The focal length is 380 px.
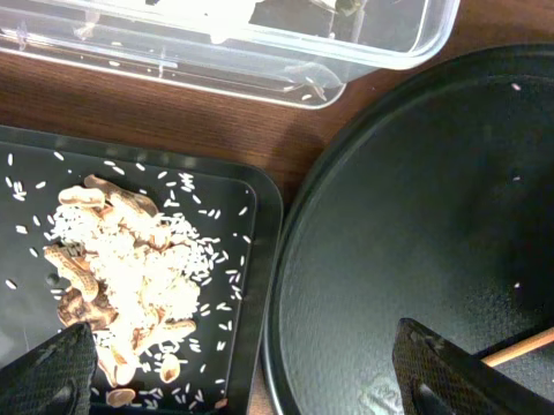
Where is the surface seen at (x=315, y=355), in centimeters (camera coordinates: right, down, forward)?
(2.7, 10.5, 26.6)

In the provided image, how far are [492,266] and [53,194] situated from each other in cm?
30.7

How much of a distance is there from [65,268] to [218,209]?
101mm

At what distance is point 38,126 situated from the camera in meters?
0.224

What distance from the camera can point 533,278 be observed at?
289 millimetres

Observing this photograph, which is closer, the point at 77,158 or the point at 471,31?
the point at 77,158

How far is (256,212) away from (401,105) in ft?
0.396

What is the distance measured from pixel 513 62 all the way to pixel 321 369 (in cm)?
25.1

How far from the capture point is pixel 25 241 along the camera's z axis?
22.6 cm

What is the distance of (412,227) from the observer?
26.9 centimetres

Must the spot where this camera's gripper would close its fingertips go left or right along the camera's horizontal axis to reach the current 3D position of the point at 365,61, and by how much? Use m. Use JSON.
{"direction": "right", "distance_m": 0.044}

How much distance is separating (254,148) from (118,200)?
0.305ft

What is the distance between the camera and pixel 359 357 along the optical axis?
272 millimetres

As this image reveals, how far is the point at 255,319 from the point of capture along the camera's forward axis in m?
0.250

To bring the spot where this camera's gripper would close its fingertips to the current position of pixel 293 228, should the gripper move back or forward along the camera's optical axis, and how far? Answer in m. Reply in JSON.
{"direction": "forward", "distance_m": 0.153}

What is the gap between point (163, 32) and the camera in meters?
0.164

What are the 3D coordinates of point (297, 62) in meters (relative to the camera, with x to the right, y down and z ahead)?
(0.010, -0.076, 0.199)

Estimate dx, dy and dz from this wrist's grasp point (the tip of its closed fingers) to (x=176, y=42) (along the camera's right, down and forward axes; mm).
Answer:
(-41, -116, 87)

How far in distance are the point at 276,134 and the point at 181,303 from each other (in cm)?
12.9

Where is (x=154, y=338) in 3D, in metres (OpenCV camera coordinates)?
(-0.081, 0.086, 0.240)

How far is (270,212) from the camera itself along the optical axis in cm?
24.7

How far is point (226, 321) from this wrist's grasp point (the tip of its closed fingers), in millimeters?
167

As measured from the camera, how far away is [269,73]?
0.772ft

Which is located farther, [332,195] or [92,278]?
[332,195]

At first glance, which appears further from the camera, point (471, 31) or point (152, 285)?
point (471, 31)
